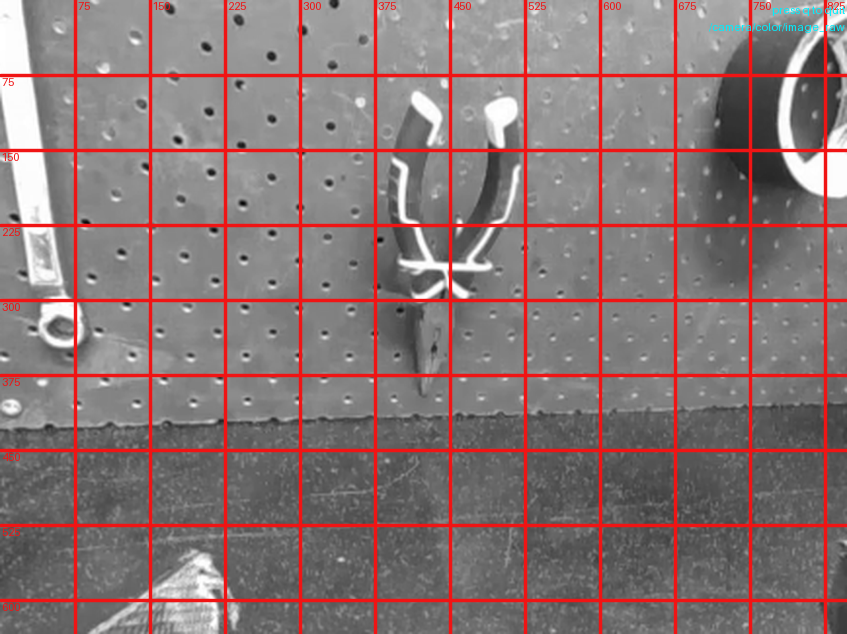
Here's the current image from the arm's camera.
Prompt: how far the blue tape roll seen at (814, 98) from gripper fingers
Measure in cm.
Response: The straight-line distance between the gripper tips and the blue tape roll seen at (814, 98) is 35.5 cm.

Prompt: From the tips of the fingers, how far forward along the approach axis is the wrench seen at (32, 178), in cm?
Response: Along the gripper's pointing direction, the wrench seen at (32, 178) lies ahead of the fingertips by 18.0 cm.

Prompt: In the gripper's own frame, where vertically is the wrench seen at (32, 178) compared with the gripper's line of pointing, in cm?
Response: Viewed through the wrist-mounted camera, the wrench seen at (32, 178) is displaced vertically from the gripper's boresight by 2.3 cm up.

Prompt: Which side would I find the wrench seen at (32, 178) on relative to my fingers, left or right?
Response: Relative to the gripper, the wrench seen at (32, 178) is on the left.

